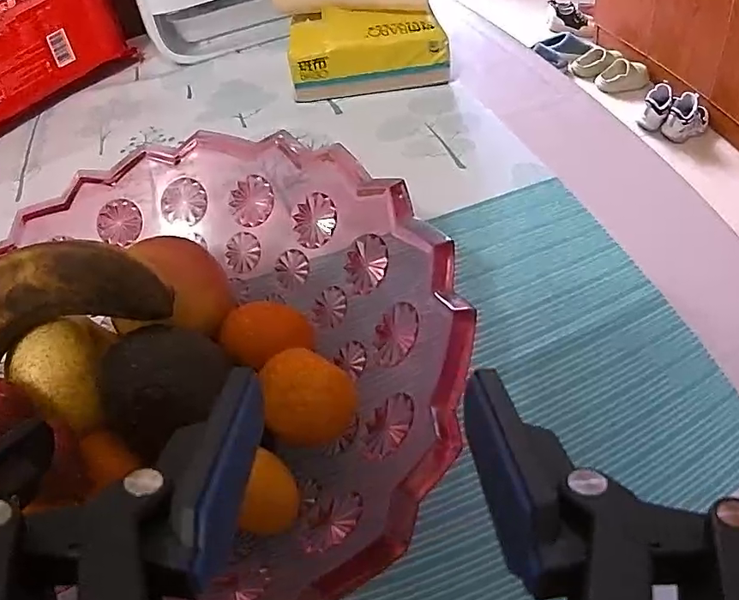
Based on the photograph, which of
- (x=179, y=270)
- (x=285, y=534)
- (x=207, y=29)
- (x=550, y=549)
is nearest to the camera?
(x=550, y=549)

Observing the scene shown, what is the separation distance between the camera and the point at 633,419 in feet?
0.75

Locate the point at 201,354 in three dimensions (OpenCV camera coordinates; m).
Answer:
(-0.065, 0.022, 0.197)

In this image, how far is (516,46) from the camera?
46.0 centimetres

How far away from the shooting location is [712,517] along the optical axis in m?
0.07

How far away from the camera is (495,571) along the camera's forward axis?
0.20 meters

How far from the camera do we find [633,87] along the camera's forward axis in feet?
5.58

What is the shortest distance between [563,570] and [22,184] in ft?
1.67

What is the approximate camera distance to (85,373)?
19.8cm

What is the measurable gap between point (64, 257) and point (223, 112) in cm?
28.7

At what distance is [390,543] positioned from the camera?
0.14m

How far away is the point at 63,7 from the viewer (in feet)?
1.46

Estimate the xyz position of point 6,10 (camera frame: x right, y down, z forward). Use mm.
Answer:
(-403, -306, 407)

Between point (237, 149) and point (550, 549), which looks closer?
point (550, 549)

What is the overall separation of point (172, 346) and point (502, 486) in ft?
0.48

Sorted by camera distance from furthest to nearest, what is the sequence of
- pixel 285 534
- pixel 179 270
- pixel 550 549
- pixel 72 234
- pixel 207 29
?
pixel 207 29 → pixel 72 234 → pixel 179 270 → pixel 285 534 → pixel 550 549

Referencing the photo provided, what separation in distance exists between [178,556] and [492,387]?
7.2 centimetres

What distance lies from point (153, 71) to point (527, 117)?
403mm

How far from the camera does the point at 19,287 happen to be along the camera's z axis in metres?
0.18

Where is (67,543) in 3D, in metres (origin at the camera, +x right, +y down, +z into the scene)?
(-0.047, 0.040, 0.067)

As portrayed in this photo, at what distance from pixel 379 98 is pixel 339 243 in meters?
0.21

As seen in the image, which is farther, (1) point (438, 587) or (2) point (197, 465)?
(1) point (438, 587)

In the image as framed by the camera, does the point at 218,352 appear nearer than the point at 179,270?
Yes
